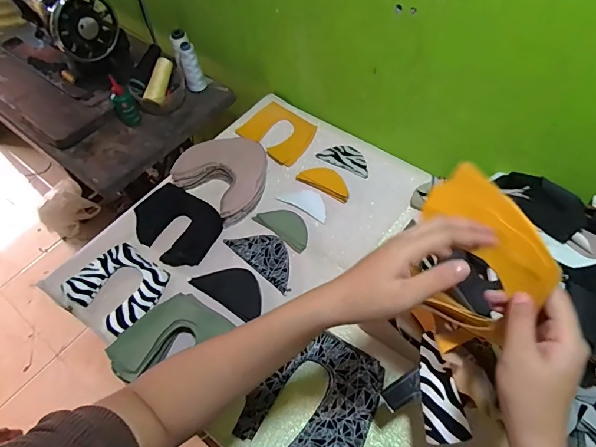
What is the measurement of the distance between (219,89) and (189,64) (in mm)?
85

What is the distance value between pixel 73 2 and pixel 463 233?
86.8 cm

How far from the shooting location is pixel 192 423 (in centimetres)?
34.8

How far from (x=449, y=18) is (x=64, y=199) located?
57.89 inches

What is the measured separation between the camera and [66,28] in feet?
2.661

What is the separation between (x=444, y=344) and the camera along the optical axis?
0.421 metres

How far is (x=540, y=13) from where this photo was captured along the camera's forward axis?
0.473 m

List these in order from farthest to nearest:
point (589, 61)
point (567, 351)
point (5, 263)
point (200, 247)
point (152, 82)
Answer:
point (5, 263)
point (152, 82)
point (200, 247)
point (589, 61)
point (567, 351)

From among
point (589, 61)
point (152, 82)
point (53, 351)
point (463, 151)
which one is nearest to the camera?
point (589, 61)

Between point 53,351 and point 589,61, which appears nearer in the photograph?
point 589,61

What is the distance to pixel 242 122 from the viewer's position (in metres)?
0.885

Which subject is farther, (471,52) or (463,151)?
(463,151)

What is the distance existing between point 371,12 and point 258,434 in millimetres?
655

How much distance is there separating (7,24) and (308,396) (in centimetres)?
131.8

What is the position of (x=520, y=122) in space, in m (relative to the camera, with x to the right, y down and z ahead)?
(0.325, -0.148, 0.585)

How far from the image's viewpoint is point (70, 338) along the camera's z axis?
54.79 inches

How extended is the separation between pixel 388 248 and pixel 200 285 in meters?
0.451

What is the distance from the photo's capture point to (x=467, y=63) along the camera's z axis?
0.573 metres

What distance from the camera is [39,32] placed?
104.9 cm

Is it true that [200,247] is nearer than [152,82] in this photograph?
Yes

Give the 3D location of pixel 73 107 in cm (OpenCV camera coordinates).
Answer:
(-50.1, -26.0, 91.2)

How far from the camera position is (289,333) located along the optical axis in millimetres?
334

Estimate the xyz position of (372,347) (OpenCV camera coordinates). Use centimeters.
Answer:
(11.5, 19.1, 62.3)
